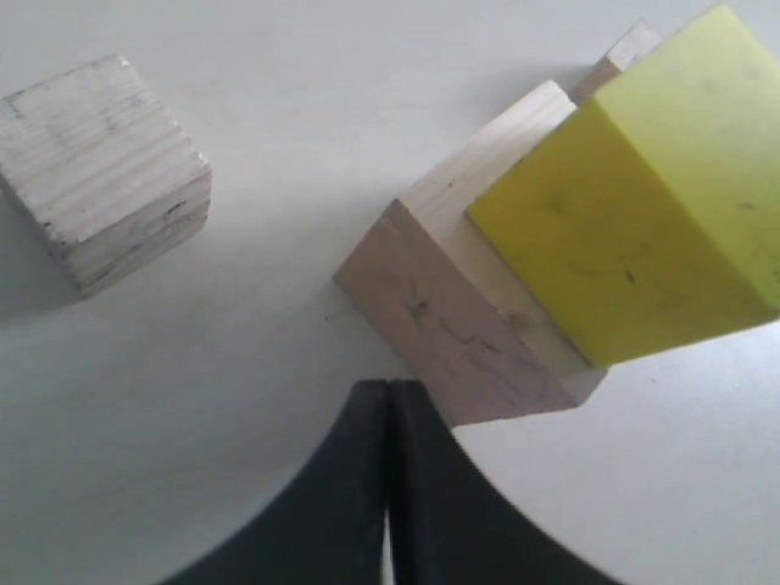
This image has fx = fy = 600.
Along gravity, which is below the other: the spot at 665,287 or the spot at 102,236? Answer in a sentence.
The one that's lower is the spot at 102,236.

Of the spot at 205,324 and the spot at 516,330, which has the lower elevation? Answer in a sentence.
Of the spot at 205,324 and the spot at 516,330, the spot at 205,324 is lower.

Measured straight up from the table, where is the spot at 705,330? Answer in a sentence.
Measured up from the table, the spot at 705,330 is at 12.3 cm.

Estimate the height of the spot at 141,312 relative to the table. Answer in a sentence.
Relative to the table, the height of the spot at 141,312 is 0.0 cm.

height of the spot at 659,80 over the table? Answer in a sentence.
Measured up from the table, the spot at 659,80 is at 14.1 cm.

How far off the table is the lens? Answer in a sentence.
The camera is 22.6 cm above the table.

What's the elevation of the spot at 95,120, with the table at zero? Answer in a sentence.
Relative to the table, the height of the spot at 95,120 is 4.9 cm.

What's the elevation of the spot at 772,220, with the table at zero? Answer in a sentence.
Measured up from the table, the spot at 772,220 is at 14.2 cm.

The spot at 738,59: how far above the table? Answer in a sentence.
Measured up from the table, the spot at 738,59 is at 14.2 cm.

